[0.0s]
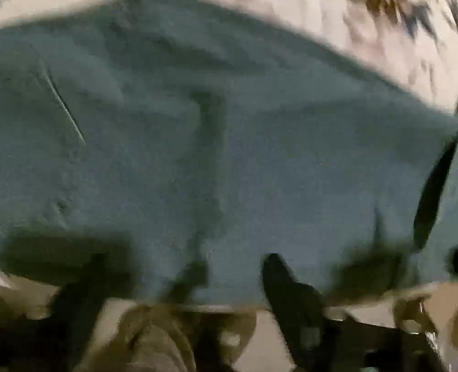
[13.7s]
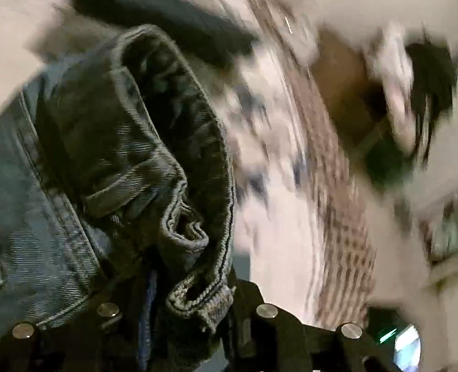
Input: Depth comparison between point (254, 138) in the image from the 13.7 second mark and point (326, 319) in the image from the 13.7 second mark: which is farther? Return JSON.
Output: {"estimate": "point (254, 138) in the image from the 13.7 second mark"}
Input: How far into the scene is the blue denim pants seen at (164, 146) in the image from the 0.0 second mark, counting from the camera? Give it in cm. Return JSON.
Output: {"estimate_cm": 19}
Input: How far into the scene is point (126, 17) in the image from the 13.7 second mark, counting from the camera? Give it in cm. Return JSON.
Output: {"estimate_cm": 33}
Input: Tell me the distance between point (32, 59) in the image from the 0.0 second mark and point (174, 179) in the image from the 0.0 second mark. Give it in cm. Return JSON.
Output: {"estimate_cm": 16}
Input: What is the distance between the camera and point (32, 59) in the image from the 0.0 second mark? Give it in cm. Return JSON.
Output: {"estimate_cm": 17}
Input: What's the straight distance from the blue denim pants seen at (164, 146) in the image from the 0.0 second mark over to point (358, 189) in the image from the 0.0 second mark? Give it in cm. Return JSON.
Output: {"estimate_cm": 16}
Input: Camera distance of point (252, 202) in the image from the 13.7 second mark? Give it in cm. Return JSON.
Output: {"estimate_cm": 42}
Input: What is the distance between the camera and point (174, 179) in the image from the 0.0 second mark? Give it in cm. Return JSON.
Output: {"estimate_cm": 19}
